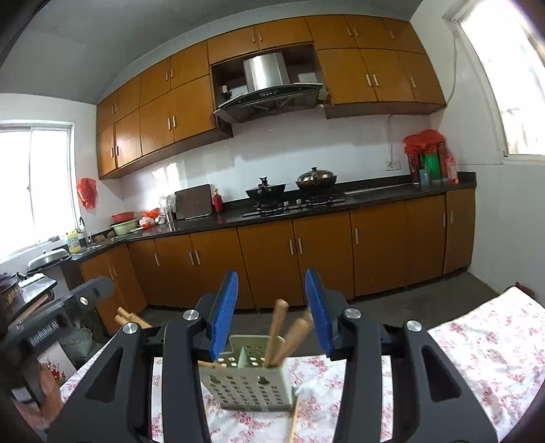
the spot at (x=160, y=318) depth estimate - 5.1 feet
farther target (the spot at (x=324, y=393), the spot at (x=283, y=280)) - The spot at (x=283, y=280)
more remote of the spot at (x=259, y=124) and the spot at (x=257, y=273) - The spot at (x=259, y=124)
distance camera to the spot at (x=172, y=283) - 5.2 feet
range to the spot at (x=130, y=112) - 5.1 feet
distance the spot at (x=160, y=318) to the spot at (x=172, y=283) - 1.3 feet
